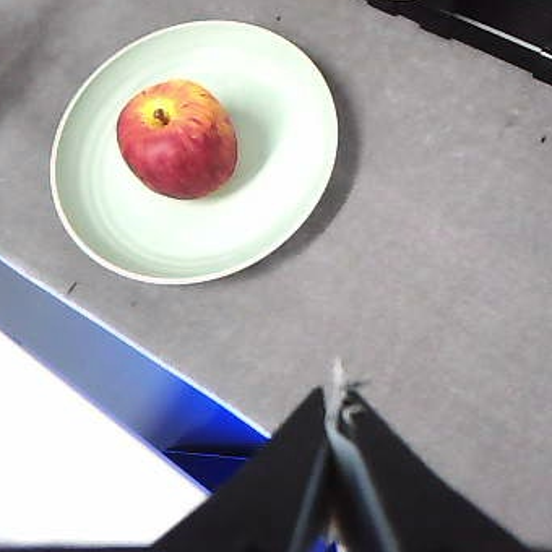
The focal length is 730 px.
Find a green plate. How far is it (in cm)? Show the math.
Pixel: (278, 122)
Edges: (52, 153), (335, 153)
Size in the image = 335 - 52 = 283 px
True size ≈ 19.5 cm
Distance from the camera = focal length · true size / size in the image = 730 · 19.5 / 283 = 50.3 cm
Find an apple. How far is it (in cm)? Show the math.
Pixel: (176, 138)
Edges: (142, 91), (215, 188)
Size in the image = √((215 - 142)² + (188 - 91)²) = 121 px
True size ≈ 7.6 cm
Distance from the camera = focal length · true size / size in the image = 730 · 7.6 / 121 = 45.9 cm
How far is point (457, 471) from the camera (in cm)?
41.8
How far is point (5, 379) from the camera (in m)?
0.476
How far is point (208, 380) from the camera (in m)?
0.459
